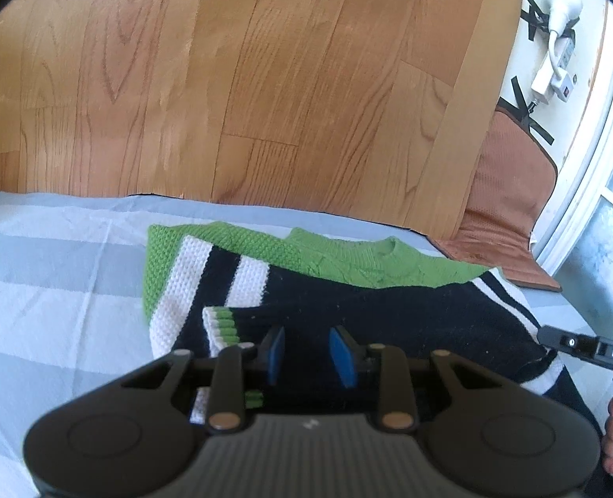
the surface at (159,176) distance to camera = 0.283 meters
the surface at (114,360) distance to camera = 0.125 meters
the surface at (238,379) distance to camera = 0.074 meters
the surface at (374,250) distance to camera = 0.276 meters
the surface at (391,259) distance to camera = 0.274 meters
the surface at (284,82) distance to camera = 0.269 meters
